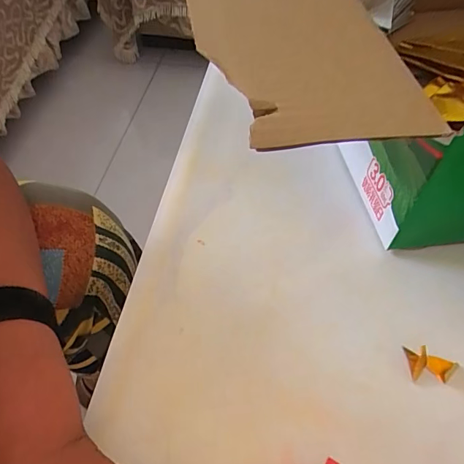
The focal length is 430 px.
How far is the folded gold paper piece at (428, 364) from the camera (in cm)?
26.8
